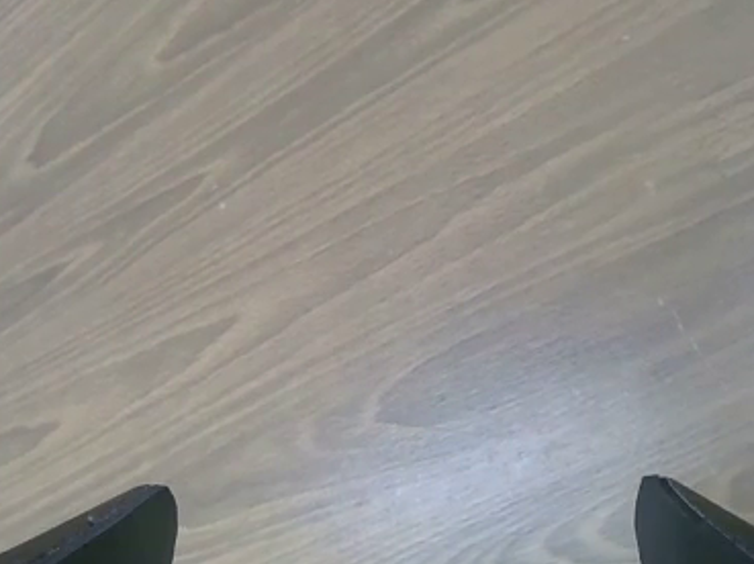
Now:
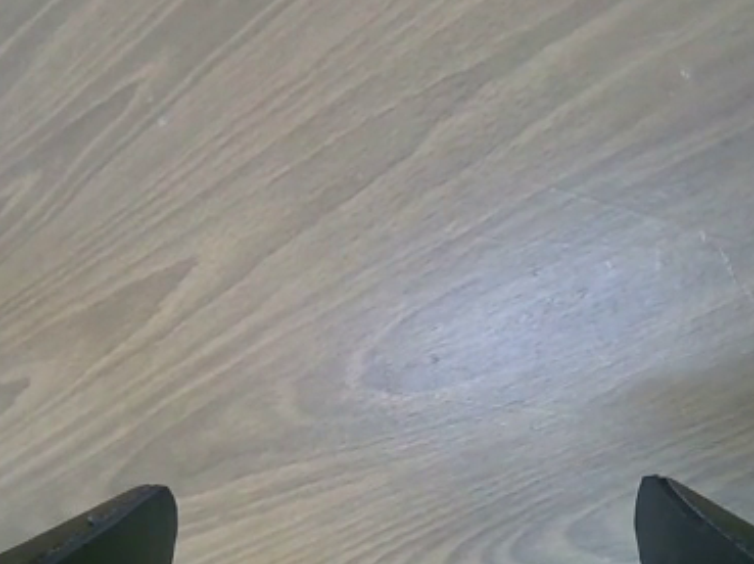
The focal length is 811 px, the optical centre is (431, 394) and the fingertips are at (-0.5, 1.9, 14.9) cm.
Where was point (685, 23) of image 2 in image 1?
[650, 149]
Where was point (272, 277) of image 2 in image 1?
[305, 331]
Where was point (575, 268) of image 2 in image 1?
[560, 325]
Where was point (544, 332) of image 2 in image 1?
[533, 375]
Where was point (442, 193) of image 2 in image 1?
[456, 266]
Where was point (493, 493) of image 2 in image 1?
[484, 510]
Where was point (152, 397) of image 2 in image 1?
[179, 435]
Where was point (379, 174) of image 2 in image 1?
[406, 251]
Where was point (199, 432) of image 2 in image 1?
[220, 466]
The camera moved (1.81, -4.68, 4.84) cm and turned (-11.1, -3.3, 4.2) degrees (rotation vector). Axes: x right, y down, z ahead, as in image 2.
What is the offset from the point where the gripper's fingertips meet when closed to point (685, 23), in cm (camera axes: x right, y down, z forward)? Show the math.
Same point in image 1: (650, 149)
Lens distortion: small
Without the rotation = (650, 149) rotated by (11.1, 3.3, -4.2) degrees = (696, -61)
Disparity in y = -61 - 23 = -84 px
Pixels from centre = -61 - 394 = -455 px
Depth = (focal length × move down - pixels from centre × move ahead) / disparity = (811 × (-4.68) - (-455) × 4.84) / (-84) = (-3795.48 - (-2202.2)) / (-84) = -1593.28 / (-84) = 19.0 cm
Right of the camera = (x - centre x) × depth / focal length = (685 - 431) × 19.0 / 811 = 6.0 cm
Down from the camera = (y - centre y) × depth / focal length = (23 - 394) × 19.0 / 811 = -8.7 cm
Offset = (right, down, depth) - fingertips = (6.0, -8.7, 19.0) - (-0.5, 1.9, 14.9) = (6.5, -10.6, 4.1) cm
Would closing now pinch that exact spot? no
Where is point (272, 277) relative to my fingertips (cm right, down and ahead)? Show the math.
Same point in image 1: (305, 331)
Lens distortion: small
Without the rotation = (305, 331) rotated by (11.1, 3.3, -4.2) degrees = (339, 178)
Disparity in y = 178 - 277 = -99 px
Pixels from centre = 178 - 394 = -216 px
Depth = (focal length × move down - pixels from centre × move ahead) / disparity = (811 × (-4.68) - (-216) × 4.84) / (-99) = (-3795.48 - (-1045.44)) / (-99) = -2750.04 / (-99) = 27.8 cm
Right of the camera = (x - centre x) × depth / focal length = (272 - 431) × 27.8 / 811 = -5.5 cm
Down from the camera = (y - centre y) × depth / focal length = (277 - 394) × 27.8 / 811 = -4.0 cm
Offset = (right, down, depth) - fingertips = (-5.5, -4.0, 27.8) - (-0.5, 1.9, 14.9) = (-5.0, -5.9, 12.9) cm
Would closing now pinch that exact spot? no
